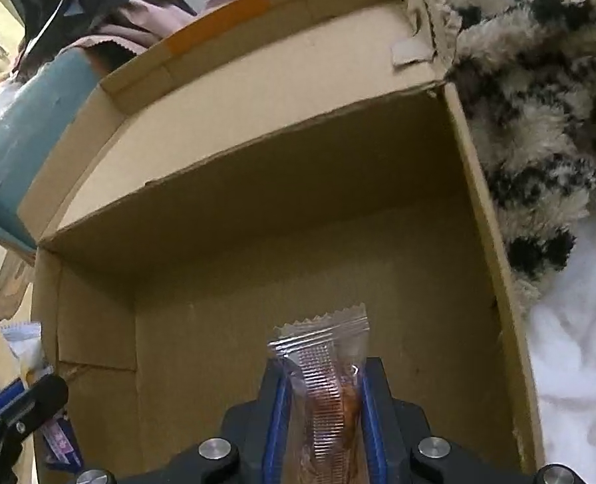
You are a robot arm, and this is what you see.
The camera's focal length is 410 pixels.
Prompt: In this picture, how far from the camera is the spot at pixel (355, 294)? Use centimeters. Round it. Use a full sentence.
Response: Measured from the camera, the spot at pixel (355, 294) is 25 centimeters away.

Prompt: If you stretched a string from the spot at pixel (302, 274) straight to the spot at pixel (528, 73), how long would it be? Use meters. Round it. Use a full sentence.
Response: The distance separating the spot at pixel (302, 274) and the spot at pixel (528, 73) is roughly 0.19 meters.

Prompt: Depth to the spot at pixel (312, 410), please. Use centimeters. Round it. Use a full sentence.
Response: In camera coordinates, the spot at pixel (312, 410) has a depth of 11 centimeters.

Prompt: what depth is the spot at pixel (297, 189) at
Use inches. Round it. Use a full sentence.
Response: The distance from the camera to the spot at pixel (297, 189) is 9 inches.

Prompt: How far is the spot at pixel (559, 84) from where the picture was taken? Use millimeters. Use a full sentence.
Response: In this image, the depth of the spot at pixel (559, 84) is roughly 189 millimeters.

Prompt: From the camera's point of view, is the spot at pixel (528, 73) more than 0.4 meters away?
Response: No

